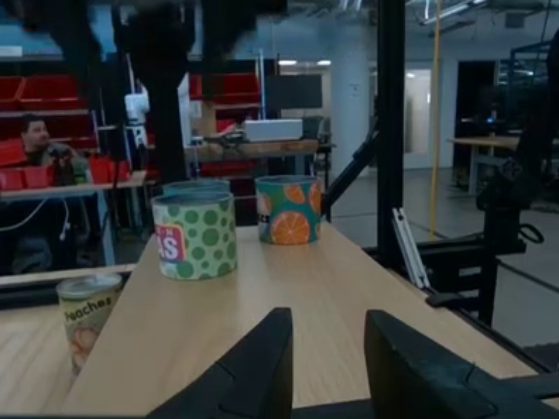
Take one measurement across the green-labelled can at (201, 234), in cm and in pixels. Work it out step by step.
True size ≈ 5.9 cm
Endpoints: (157, 239), (234, 231)
Apparent size = √((234 - 157)² + (239 - 231)²) = 77 px
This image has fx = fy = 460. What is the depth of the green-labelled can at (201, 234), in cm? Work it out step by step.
Distance from the camera = focal length · true size / apparent size = 460 · 5.9 / 77 = 35.2 cm
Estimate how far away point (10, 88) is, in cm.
358.3
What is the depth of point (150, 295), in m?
0.320
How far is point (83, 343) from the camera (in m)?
0.496
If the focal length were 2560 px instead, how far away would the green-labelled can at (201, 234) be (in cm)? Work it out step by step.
Distance from the camera = focal length · true size / apparent size = 2560 · 5.9 / 77 = 196.2 cm
